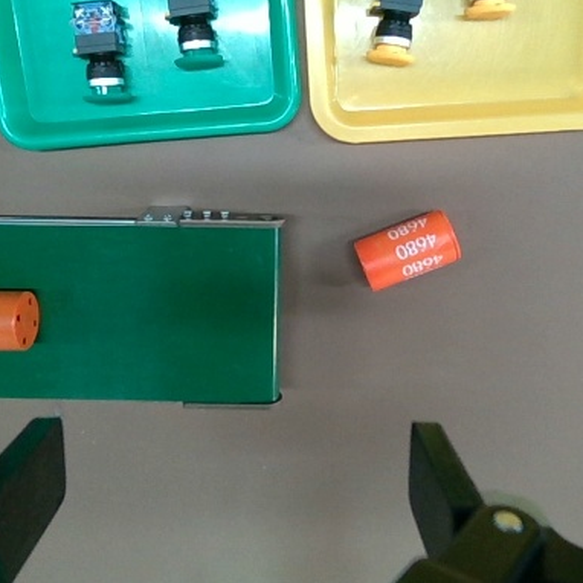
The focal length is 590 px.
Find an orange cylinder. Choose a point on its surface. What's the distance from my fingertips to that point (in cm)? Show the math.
Where the fingertips would meet: at (242, 437), depth ≈ 16.4 cm
Orange cylinder: at (406, 251), depth ≈ 49.0 cm
Ahead = object depth - fingertip depth = 49.0 - 16.4 = 32.6 cm
Right of the fingertips ≈ 11.4 cm
Down from the fingertips ≈ -3.6 cm
Straight-line distance = √(ahead² + right² + down²) = √(32.6² + 11.4² + (-3.6)²) = 34.7 cm
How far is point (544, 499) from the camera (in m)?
0.59
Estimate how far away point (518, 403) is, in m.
0.56
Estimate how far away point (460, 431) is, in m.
0.57
